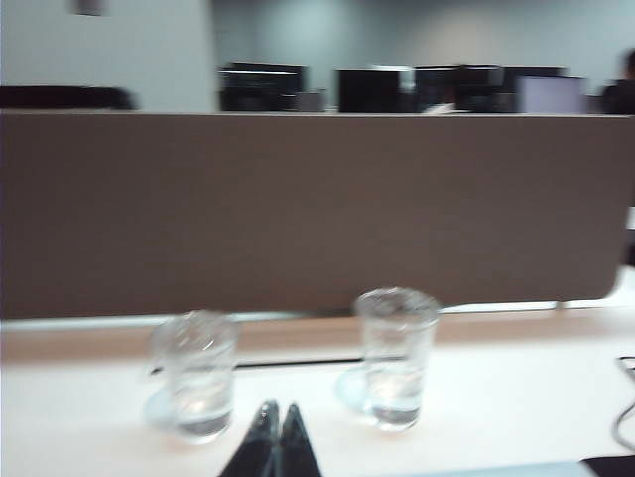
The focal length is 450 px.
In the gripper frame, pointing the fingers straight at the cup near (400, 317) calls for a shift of 8.6 cm right and 23.0 cm down.
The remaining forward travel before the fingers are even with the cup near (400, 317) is 32.1 cm.
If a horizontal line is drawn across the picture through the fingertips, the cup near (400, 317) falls above it.
